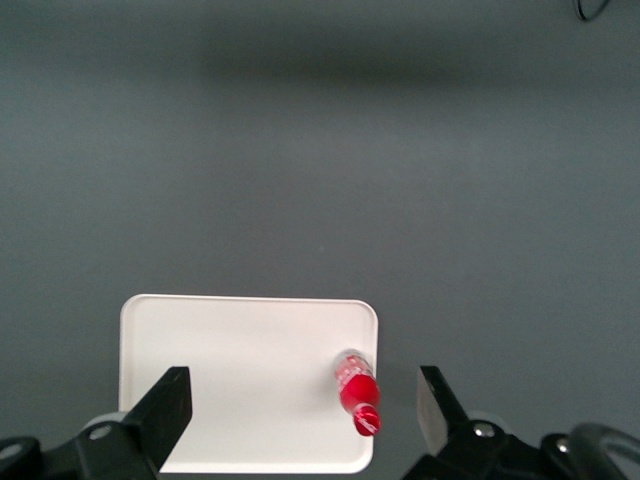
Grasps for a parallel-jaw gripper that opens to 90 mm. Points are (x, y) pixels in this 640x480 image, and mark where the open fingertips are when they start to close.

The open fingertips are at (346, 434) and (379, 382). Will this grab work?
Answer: Yes

